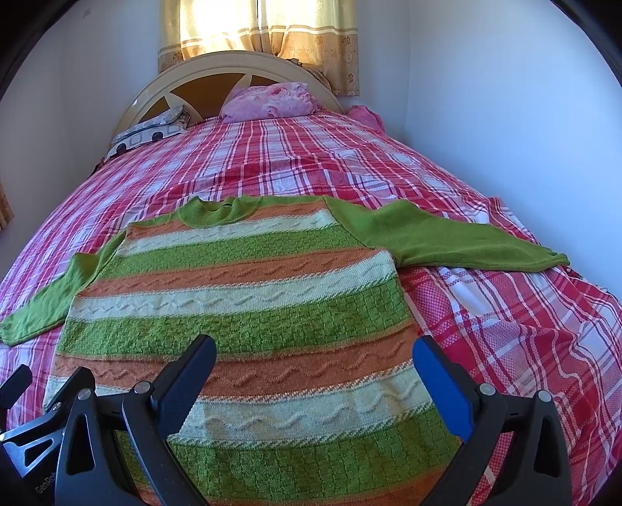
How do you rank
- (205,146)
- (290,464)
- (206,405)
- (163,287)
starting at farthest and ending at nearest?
(205,146) → (163,287) → (206,405) → (290,464)

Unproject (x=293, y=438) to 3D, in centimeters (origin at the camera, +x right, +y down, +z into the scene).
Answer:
(-1.3, 11.6, 13.3)

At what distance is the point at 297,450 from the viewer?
0.414 ft

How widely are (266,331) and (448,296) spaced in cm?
16.9

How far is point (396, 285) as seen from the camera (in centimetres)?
20.8

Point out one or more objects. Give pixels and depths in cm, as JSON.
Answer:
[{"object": "pink floral pillow", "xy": [271, 101], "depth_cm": 110.0}]

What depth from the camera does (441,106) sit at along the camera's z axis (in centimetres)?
125.3

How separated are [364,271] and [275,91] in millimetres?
1409

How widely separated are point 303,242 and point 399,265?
11.6 centimetres

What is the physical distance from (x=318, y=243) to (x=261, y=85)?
63.19 inches

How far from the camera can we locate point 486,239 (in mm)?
289

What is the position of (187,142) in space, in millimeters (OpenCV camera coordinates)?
(-564, -563, 861)

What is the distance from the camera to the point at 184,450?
116mm

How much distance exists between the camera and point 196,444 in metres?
0.122

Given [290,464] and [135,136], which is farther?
[135,136]

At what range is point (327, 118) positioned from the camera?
1076mm

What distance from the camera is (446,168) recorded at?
57.15 inches

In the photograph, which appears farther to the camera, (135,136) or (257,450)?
(135,136)
